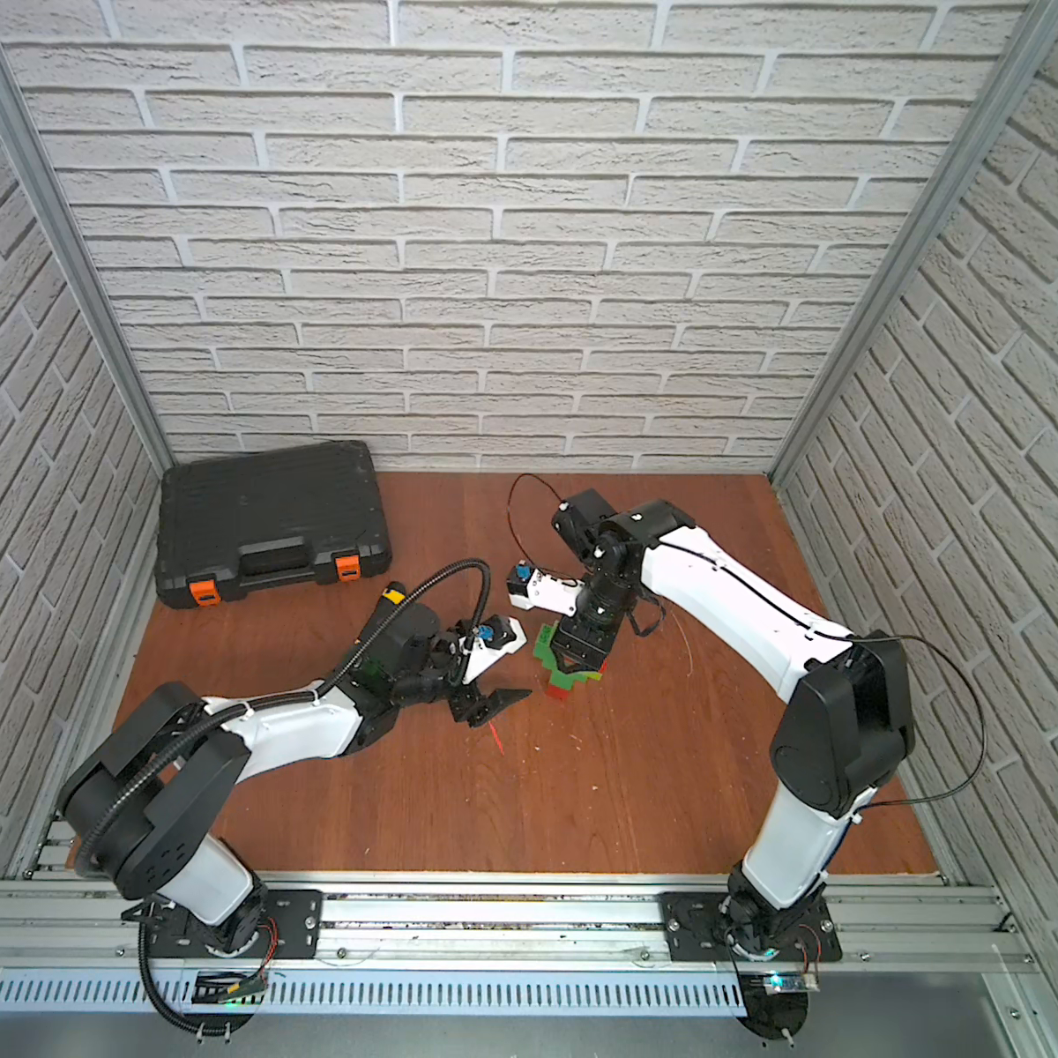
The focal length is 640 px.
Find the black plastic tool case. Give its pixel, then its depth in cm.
(237, 527), 104.6 cm
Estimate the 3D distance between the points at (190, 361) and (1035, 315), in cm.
115.9
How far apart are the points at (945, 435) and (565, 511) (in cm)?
55.8
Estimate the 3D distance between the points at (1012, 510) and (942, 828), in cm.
44.5
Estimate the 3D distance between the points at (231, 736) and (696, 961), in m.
0.616
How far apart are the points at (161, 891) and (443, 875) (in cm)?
42.5
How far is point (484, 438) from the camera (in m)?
1.213
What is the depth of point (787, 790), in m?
0.532
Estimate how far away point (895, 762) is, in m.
0.506
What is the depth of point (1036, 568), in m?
0.724
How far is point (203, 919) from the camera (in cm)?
61.2
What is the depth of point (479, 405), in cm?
116.2
